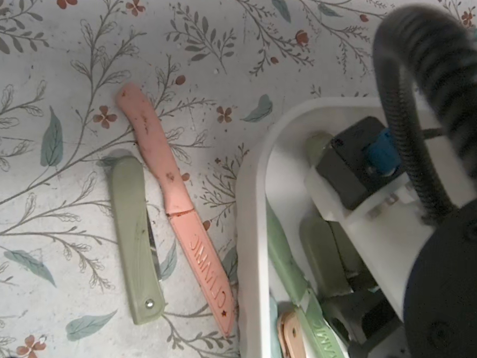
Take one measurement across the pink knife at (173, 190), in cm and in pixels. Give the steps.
True span ≈ 16.7 cm
Edge pixels: (126, 84), (233, 324)
Span in pixels = sqrt((233 - 126)^2 + (324 - 84)^2) = 263 px
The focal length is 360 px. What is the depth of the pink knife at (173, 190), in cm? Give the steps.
Distance = focal length * true span / span in pixels = 360 * 16.7 / 263 = 22.9 cm
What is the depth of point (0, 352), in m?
0.214
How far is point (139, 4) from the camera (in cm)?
25.1
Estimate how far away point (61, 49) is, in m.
0.236
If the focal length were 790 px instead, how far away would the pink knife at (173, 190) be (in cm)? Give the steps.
Distance = focal length * true span / span in pixels = 790 * 16.7 / 263 = 50.2 cm
